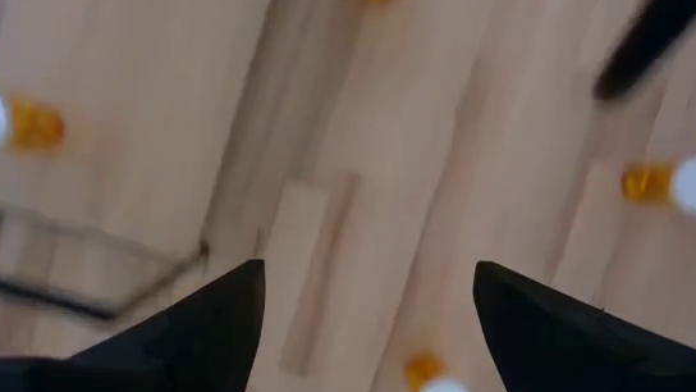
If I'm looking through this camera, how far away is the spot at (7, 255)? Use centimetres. The spot at (7, 255) sits about 36.6 cm away.
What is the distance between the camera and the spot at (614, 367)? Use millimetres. About 61 mm.
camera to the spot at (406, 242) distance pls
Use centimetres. 39.1 cm, roughly.
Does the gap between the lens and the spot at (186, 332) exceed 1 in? yes
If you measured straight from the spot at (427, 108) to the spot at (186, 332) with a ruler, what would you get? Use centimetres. Around 35.2 cm.
